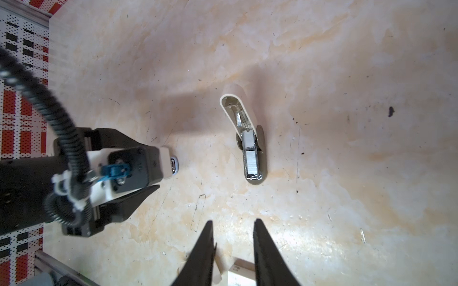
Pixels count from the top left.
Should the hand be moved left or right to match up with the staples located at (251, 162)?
right
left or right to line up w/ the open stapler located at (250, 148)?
right
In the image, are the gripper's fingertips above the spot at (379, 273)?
yes
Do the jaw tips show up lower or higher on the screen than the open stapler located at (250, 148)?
lower
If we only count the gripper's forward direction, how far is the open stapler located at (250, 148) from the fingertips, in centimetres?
around 10.0 cm
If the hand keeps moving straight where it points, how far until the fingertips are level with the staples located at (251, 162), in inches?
around 3.7 in
